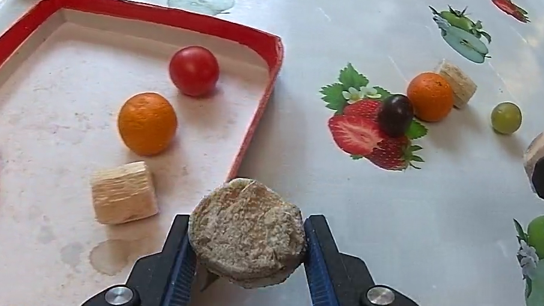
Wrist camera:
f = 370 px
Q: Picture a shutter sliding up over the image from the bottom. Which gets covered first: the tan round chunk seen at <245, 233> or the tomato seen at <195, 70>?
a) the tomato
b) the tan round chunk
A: b) the tan round chunk
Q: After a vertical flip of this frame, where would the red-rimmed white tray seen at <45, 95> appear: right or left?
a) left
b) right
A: a) left
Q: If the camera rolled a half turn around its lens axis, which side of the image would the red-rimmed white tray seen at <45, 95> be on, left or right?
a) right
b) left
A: a) right
